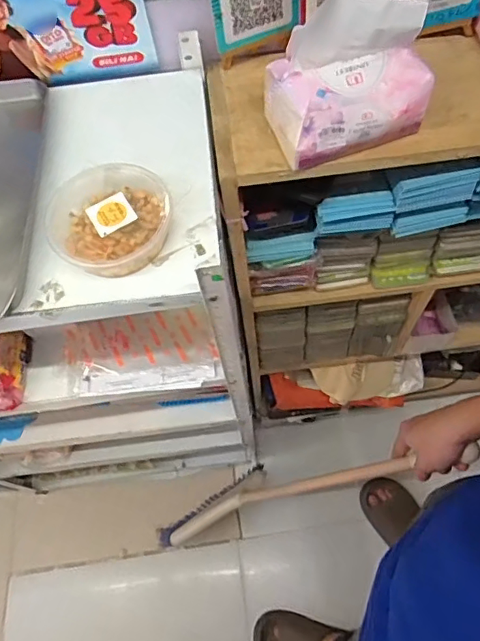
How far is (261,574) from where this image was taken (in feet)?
4.47

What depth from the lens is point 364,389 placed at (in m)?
1.22

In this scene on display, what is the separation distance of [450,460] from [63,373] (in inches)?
19.95

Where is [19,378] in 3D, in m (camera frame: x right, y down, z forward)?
(-0.299, 0.074, 0.729)

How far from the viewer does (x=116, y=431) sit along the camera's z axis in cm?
96.4

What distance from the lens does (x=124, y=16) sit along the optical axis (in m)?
0.54

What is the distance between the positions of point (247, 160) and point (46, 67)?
277mm

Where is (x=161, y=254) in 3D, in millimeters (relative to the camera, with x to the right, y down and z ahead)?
(-75, -66, 503)

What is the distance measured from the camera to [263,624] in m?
1.32

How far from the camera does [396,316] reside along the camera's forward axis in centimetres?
94.0

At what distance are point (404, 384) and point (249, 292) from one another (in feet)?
1.93

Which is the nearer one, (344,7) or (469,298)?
(344,7)

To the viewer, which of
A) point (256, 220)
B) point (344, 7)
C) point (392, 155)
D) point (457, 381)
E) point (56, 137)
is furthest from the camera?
point (457, 381)

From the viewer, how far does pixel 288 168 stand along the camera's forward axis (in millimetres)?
522

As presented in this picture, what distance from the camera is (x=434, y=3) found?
535 millimetres

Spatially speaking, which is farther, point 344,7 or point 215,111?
point 215,111

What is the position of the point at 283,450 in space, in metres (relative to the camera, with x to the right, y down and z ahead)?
(0.111, 0.322, 1.404)

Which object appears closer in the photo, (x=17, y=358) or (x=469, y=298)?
(x=17, y=358)

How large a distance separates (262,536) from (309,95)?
1193 millimetres

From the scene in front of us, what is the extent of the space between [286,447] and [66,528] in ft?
2.00

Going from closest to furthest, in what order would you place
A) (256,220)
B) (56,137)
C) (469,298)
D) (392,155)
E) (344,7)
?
(344,7) < (392,155) < (56,137) < (256,220) < (469,298)

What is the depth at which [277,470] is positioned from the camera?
4.555ft

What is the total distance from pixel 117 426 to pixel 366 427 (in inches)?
28.43
